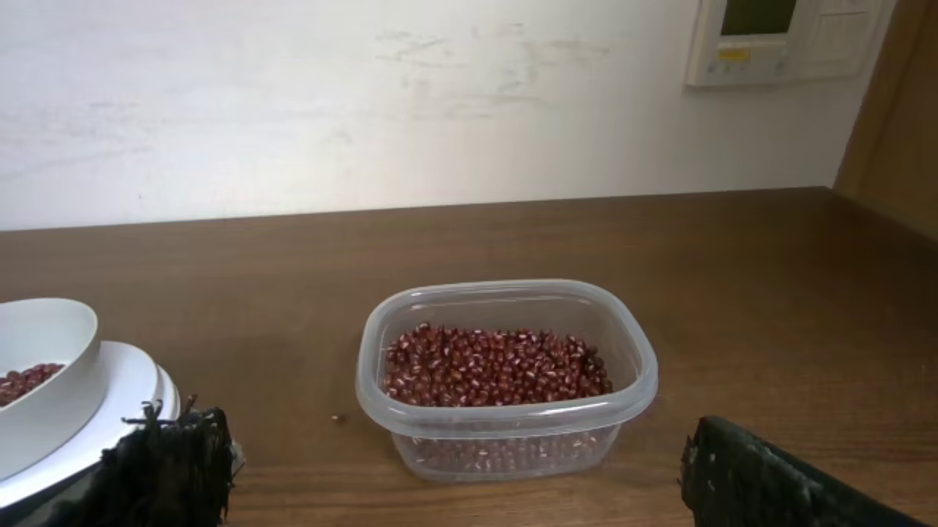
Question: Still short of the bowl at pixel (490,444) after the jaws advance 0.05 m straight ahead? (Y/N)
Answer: Y

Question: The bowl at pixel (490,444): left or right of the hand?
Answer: right

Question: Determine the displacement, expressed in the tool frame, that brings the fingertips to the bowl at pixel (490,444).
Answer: right 0.012 m, then down 0.115 m, then forward 0.112 m

